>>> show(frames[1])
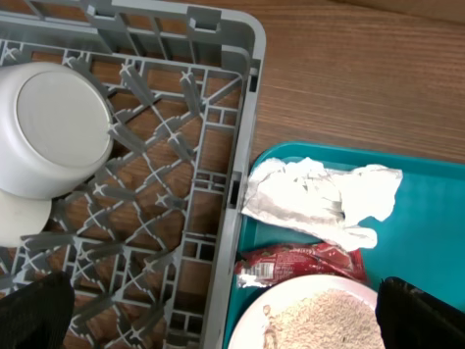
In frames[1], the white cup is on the left.
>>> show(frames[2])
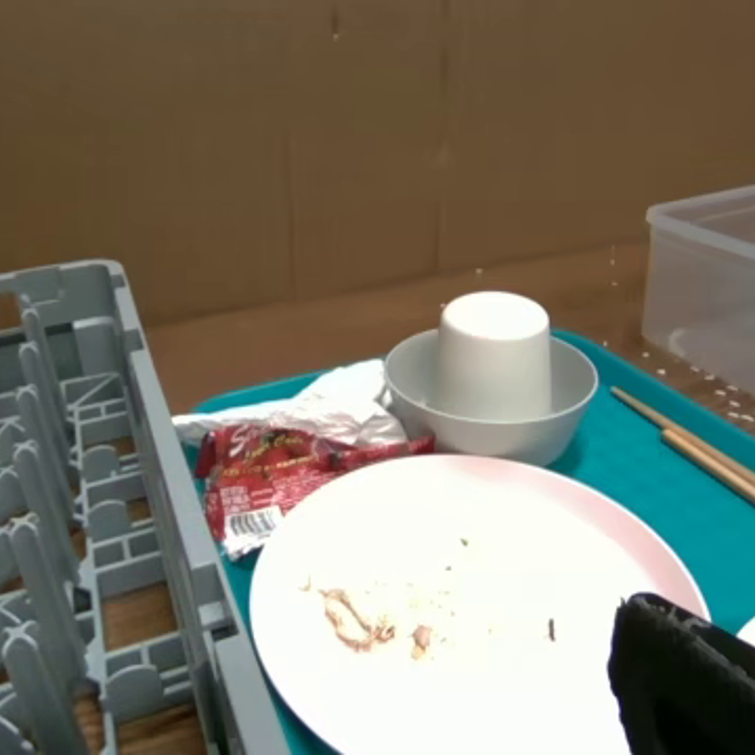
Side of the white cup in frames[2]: right.
